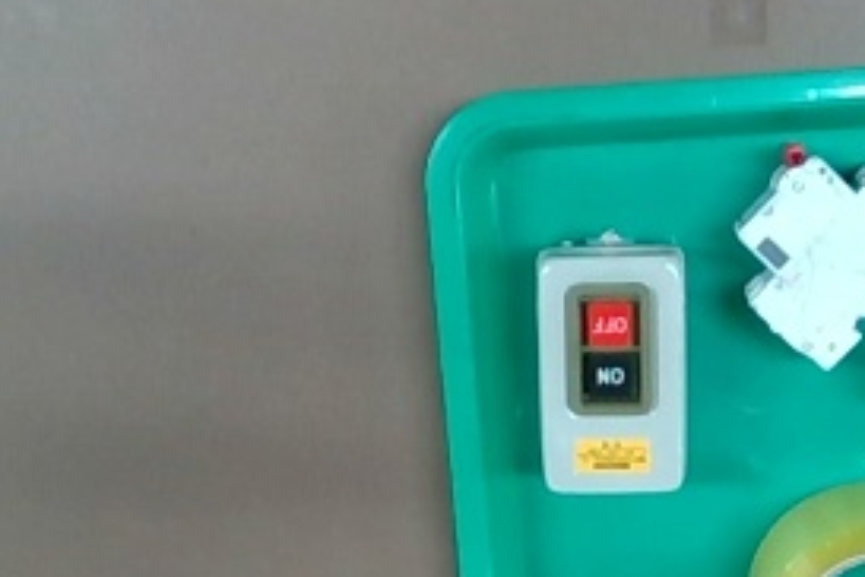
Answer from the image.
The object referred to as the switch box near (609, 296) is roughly 4.0 inches long.
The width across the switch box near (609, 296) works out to 2.2 inches.
